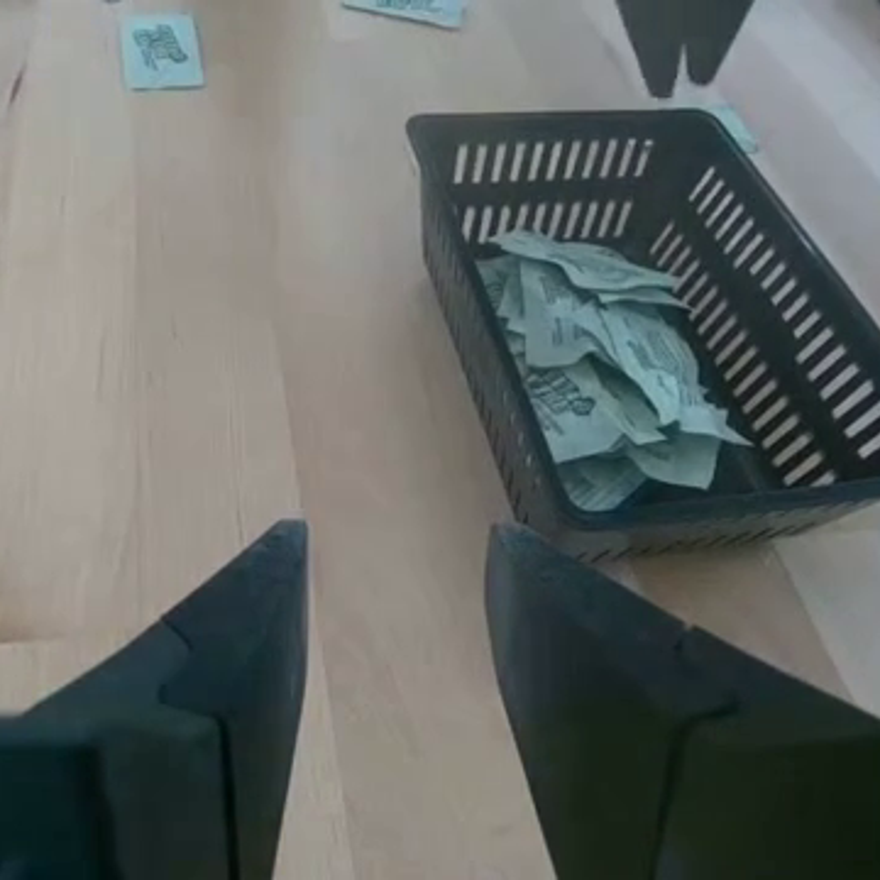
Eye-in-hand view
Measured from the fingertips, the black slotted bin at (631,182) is 233 millimetres away.
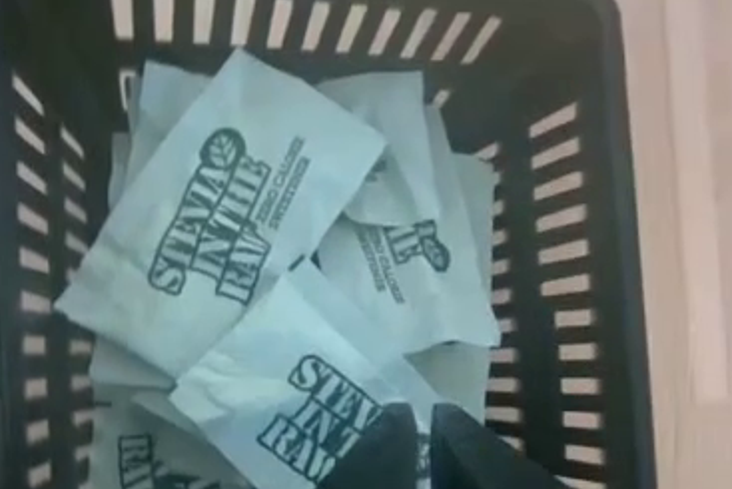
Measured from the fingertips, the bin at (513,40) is 84 millimetres away.
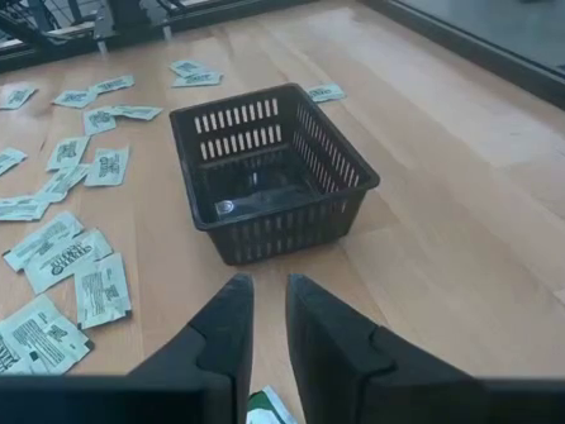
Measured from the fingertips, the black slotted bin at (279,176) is 247 millimetres away.
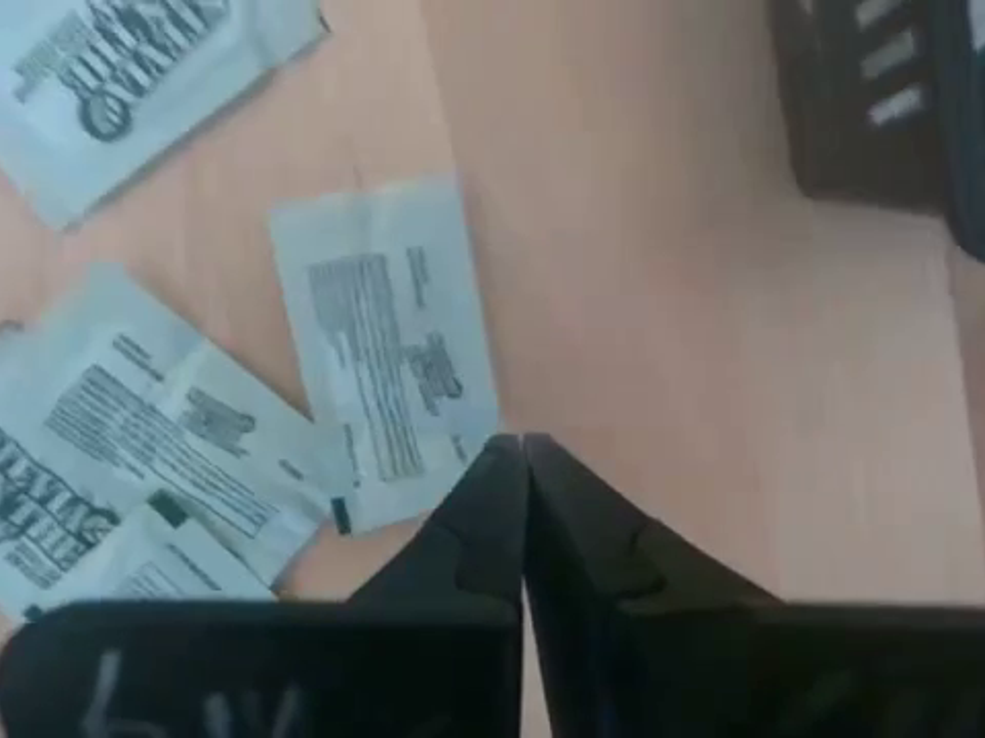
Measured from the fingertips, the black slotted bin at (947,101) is 77 millimetres away.
